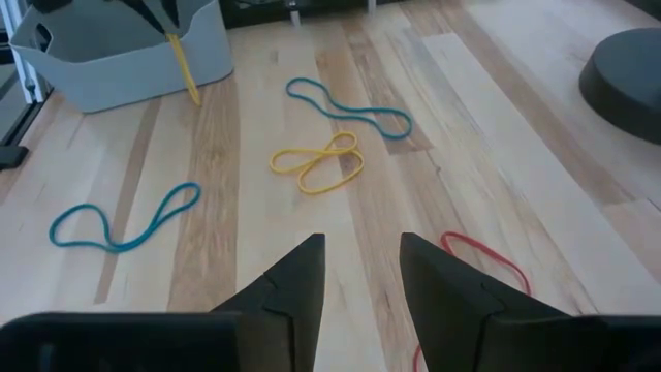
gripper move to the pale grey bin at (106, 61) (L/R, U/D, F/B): left by 22.9 centimeters, up by 5.8 centimeters and forward by 24.7 centimeters
